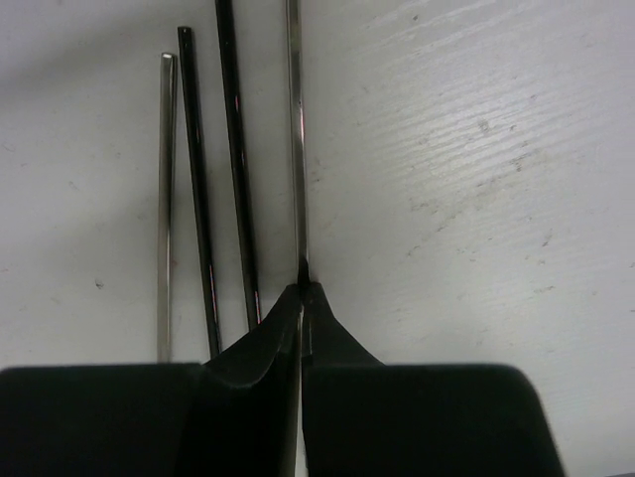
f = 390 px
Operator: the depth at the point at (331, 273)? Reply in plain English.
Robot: The depth of the point at (331, 273) is 14.7 centimeters.
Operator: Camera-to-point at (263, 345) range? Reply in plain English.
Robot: From where the picture was taken, the point at (263, 345) is about 8.7 centimeters away.
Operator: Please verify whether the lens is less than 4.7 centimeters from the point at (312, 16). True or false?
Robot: False.
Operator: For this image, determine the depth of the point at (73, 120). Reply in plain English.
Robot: The range from the camera to the point at (73, 120) is 11.3 centimeters.
